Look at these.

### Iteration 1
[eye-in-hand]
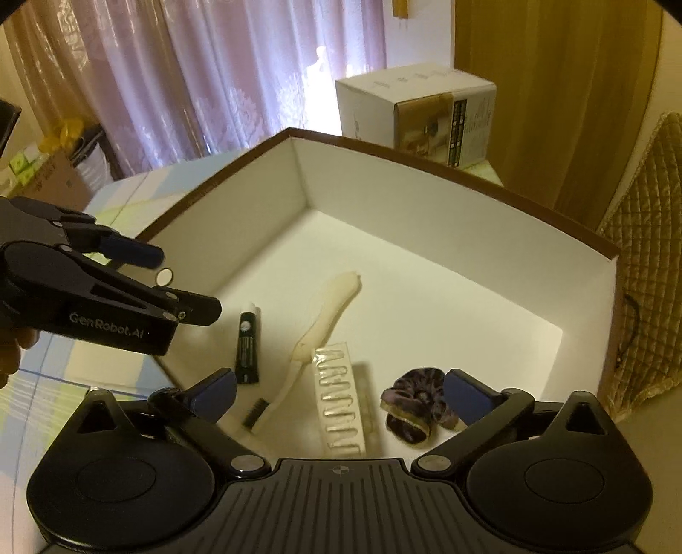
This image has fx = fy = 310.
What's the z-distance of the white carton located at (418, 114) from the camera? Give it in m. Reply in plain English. That's 0.316 metres.
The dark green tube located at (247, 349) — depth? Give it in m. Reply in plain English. It's about 0.283 metres away.
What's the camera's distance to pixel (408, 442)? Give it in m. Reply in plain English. Around 0.210 metres.
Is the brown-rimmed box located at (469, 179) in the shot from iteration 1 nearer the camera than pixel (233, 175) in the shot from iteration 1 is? yes

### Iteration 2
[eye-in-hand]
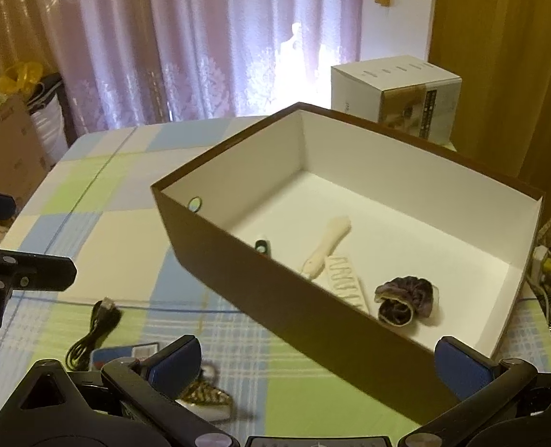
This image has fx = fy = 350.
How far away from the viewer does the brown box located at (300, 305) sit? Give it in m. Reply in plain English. Maybe 0.279 metres.
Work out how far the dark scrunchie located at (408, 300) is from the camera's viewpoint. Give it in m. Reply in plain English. I'd say 0.314 metres.
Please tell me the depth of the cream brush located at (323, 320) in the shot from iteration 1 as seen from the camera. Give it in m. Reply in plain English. It's 0.300 metres away.
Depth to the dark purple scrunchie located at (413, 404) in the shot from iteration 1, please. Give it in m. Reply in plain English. Maybe 0.208 metres.
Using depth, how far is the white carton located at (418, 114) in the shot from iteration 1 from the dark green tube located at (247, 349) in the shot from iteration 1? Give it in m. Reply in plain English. Straight line: 0.313 metres.
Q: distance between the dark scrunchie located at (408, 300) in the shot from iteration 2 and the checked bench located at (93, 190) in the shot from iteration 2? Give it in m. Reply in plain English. About 0.543 metres apart.
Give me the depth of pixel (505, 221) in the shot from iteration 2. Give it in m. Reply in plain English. About 0.361 metres from the camera.
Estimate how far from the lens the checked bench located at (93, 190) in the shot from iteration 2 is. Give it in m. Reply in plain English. Somewhere near 0.585 metres.
